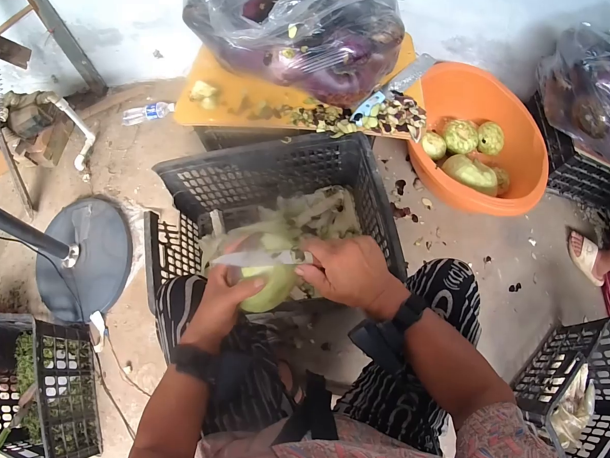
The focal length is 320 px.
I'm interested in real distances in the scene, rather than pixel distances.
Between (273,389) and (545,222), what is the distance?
103.0 cm

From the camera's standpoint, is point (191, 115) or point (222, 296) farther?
point (191, 115)

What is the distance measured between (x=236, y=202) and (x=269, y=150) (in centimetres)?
25.1

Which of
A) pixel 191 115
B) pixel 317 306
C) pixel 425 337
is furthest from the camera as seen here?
pixel 317 306

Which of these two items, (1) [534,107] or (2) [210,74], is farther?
(1) [534,107]

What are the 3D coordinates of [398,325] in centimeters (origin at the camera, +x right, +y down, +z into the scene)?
(10.9, 10.9, 33.9)

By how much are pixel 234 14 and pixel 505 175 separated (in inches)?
34.64

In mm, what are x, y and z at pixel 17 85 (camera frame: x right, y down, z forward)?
(-1436, -758, 972)

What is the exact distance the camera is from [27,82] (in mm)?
971

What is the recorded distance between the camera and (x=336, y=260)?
0.372 meters

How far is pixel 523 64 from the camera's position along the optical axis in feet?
2.646

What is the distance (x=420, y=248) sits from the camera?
854 mm

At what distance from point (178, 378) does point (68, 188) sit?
101.3cm

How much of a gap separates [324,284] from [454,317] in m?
0.176

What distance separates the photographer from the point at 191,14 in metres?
0.494

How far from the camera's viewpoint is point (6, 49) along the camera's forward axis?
1.910 feet

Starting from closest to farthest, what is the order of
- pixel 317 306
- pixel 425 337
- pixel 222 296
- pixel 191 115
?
pixel 425 337
pixel 222 296
pixel 191 115
pixel 317 306

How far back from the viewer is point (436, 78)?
2.997 feet

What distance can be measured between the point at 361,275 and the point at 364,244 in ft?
0.127

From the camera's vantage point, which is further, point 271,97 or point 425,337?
point 271,97

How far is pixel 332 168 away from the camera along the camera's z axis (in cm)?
78.6

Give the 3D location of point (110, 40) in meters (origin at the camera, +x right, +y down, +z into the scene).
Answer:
(-0.717, -0.731, 0.873)

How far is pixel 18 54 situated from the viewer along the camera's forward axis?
0.645m
